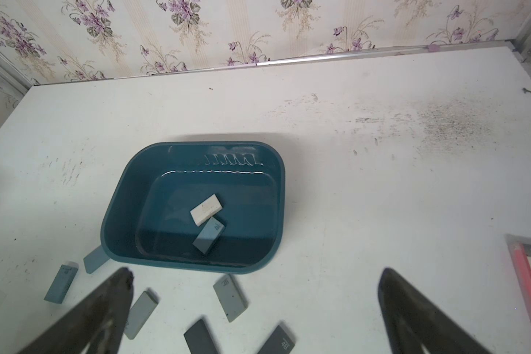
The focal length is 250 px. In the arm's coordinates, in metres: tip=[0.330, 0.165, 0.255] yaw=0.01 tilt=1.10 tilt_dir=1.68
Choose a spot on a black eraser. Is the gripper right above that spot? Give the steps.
Black eraser: pixel (196, 340)
Going straight down, the gripper lands at: (291, 317)
Gap right in the image ≈ -0.113 m
Gap up in the image ≈ -0.022 m
Image right, in the arm's axes = (cos(yaw), sin(yaw)) = (cos(0.01), sin(0.01)) = (1.000, 0.010)
Image up, in the arm's axes = (-sin(yaw), cos(yaw)) = (-0.010, 1.000)
Move = gap right × image right + gap up × image up = -0.113 × (1.000, 0.010) + (-0.022) × (-0.010, 1.000) = (-0.113, -0.023) m
Target = tip + move = (0.330, 0.165) + (-0.113, -0.023) = (0.217, 0.142) m
Distance to move = √((-0.113)² + (-0.023)²) = 0.115 m
Lined up (within 0.02 m)? 0.115 ≥ 0.02, so no
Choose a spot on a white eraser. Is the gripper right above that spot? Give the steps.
White eraser: pixel (210, 206)
Going straight down, the gripper lands at: (291, 317)
Gap right in the image ≈ -0.109 m
Gap up in the image ≈ 0.131 m
Image right, in the arm's axes = (cos(yaw), sin(yaw)) = (cos(0.01), sin(0.01)) = (1.000, 0.010)
Image up, in the arm's axes = (-sin(yaw), cos(yaw)) = (-0.010, 1.000)
Move = gap right × image right + gap up × image up = -0.109 × (1.000, 0.010) + 0.131 × (-0.010, 1.000) = (-0.110, 0.130) m
Target = tip + move = (0.330, 0.165) + (-0.110, 0.130) = (0.220, 0.295) m
Distance to move = √((-0.110)² + 0.130²) = 0.170 m
Lined up (within 0.02 m)? 0.170 ≥ 0.02, so no
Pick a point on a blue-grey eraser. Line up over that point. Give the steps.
Blue-grey eraser: pixel (57, 291)
Going straight down, the gripper lands at: (291, 317)
Gap right in the image ≈ -0.330 m
Gap up in the image ≈ 0.028 m
Image right, in the arm's axes = (cos(yaw), sin(yaw)) = (cos(0.01), sin(0.01)) = (1.000, 0.010)
Image up, in the arm's axes = (-sin(yaw), cos(yaw)) = (-0.010, 1.000)
Move = gap right × image right + gap up × image up = -0.330 × (1.000, 0.010) + 0.028 × (-0.010, 1.000) = (-0.330, 0.025) m
Target = tip + move = (0.330, 0.165) + (-0.330, 0.025) = (0.000, 0.190) m
Distance to move = √((-0.330)² + 0.025²) = 0.331 m
Lined up to begin with (within 0.02 m)? 0.331 ≥ 0.02, so no
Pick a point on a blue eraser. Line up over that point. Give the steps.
Blue eraser: pixel (213, 229)
Going straight down, the gripper lands at: (291, 317)
Gap right in the image ≈ -0.102 m
Gap up in the image ≈ 0.099 m
Image right, in the arm's axes = (cos(yaw), sin(yaw)) = (cos(0.01), sin(0.01)) = (1.000, 0.010)
Image up, in the arm's axes = (-sin(yaw), cos(yaw)) = (-0.010, 1.000)
Move = gap right × image right + gap up × image up = -0.102 × (1.000, 0.010) + 0.099 × (-0.010, 1.000) = (-0.103, 0.098) m
Target = tip + move = (0.330, 0.165) + (-0.103, 0.098) = (0.227, 0.263) m
Distance to move = √((-0.103)² + 0.098²) = 0.142 m
Lined up to begin with (within 0.02 m)? 0.142 ≥ 0.02, so no
